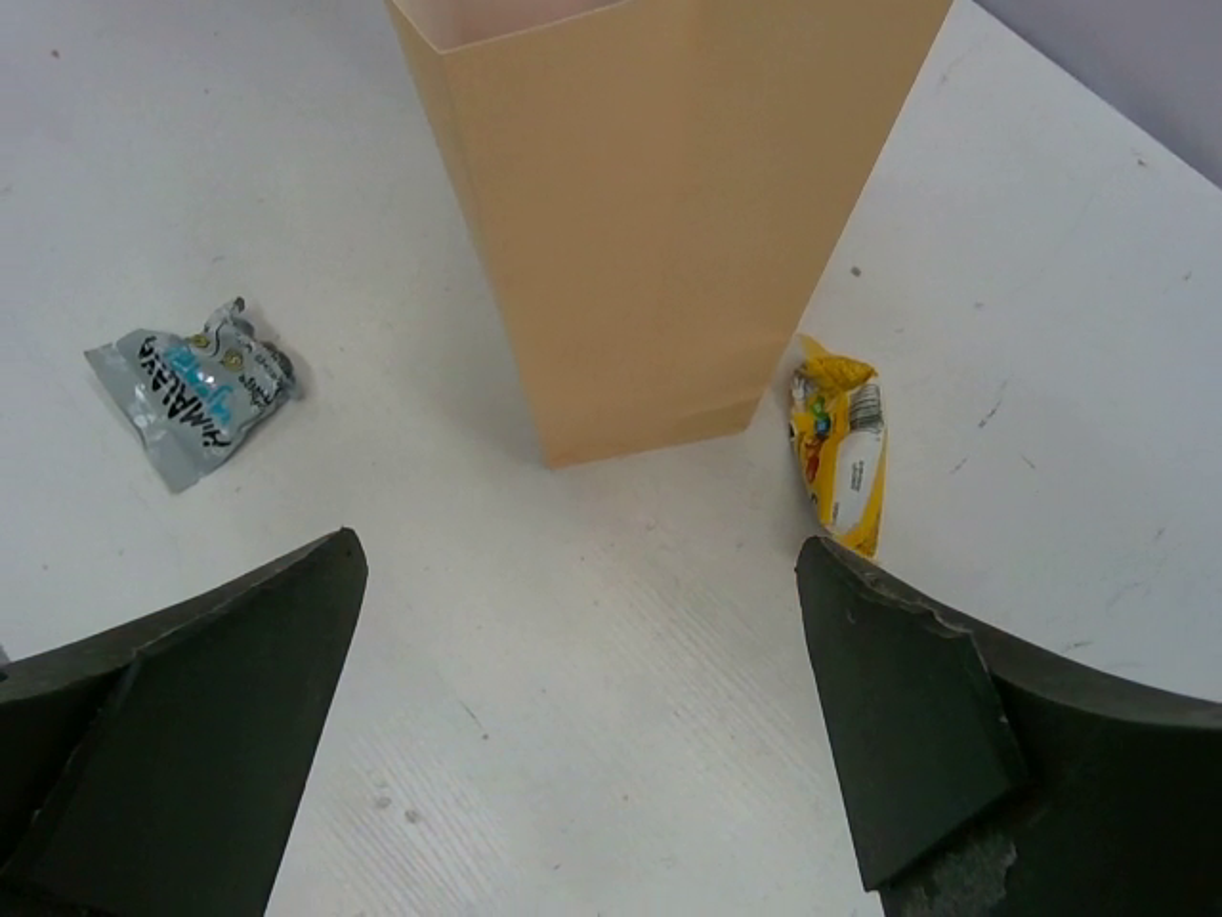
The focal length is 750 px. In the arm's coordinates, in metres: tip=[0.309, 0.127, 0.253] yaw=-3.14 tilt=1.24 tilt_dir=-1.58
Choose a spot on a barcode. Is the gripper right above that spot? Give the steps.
Barcode: at (867, 400)
Where the gripper would land: (585, 666)
Gap right in the picture ≈ 0.138 m
Gap up in the picture ≈ 0.126 m
Picture right, in the arm's axes = (cos(yaw), sin(yaw)) = (cos(-3.14), sin(-3.14)) = (-1.000, -0.002)
Picture up, in the arm's axes = (-sin(yaw), cos(yaw)) = (0.002, -1.000)
Move = gap right × picture right + gap up × picture up = 0.138 × (-1.000, -0.002) + 0.126 × (0.002, -1.000) = (-0.138, -0.126) m
Goal = tip + move = (0.309, 0.127) + (-0.138, -0.126) = (0.171, 0.001) m
Length of the move = √((-0.138)² + (-0.126)²) = 0.187 m
Lined up (within 0.02 m)? 0.187 ≥ 0.02, so no
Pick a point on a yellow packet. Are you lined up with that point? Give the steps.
Yellow packet: at (837, 428)
Where the gripper would land: (585, 666)
Gap right in the picture ≈ 0.126 m
Gap up in the picture ≈ 0.117 m
Picture right, in the arm's axes = (cos(yaw), sin(yaw)) = (cos(-3.14), sin(-3.14)) = (-1.000, -0.002)
Picture up, in the arm's axes = (-sin(yaw), cos(yaw)) = (0.002, -1.000)
Move = gap right × picture right + gap up × picture up = 0.126 × (-1.000, -0.002) + 0.117 × (0.002, -1.000) = (-0.126, -0.117) m
Goal = tip + move = (0.309, 0.127) + (-0.126, -0.117) = (0.183, 0.010) m
Length of the move = √((-0.126)² + (-0.117)²) = 0.172 m
Lined up (within 0.02 m)? 0.172 ≥ 0.02, so no
